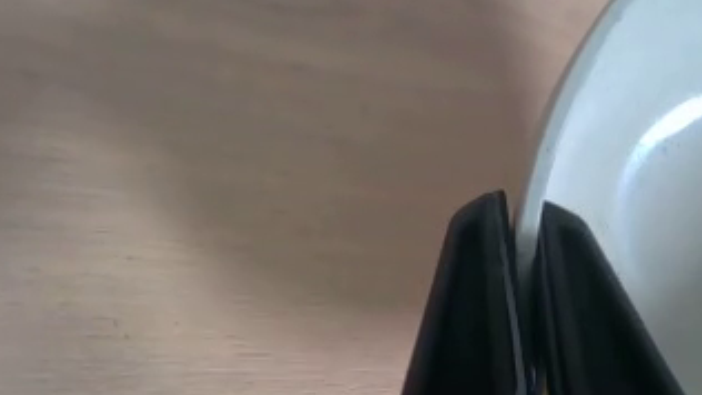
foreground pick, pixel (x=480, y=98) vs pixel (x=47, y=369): Pixel (x=47, y=369)
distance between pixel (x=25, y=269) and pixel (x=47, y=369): 18 mm
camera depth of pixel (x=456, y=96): 202 mm
